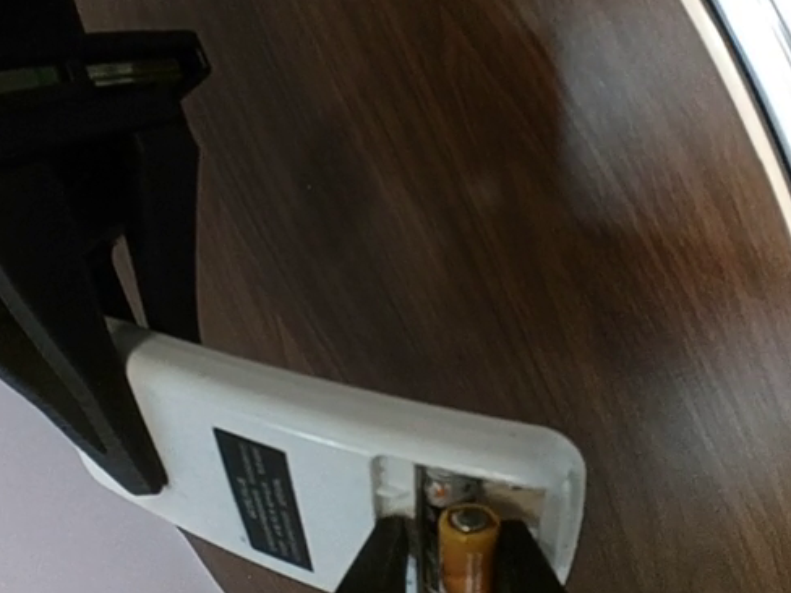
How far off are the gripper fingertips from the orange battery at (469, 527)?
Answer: 16 millimetres
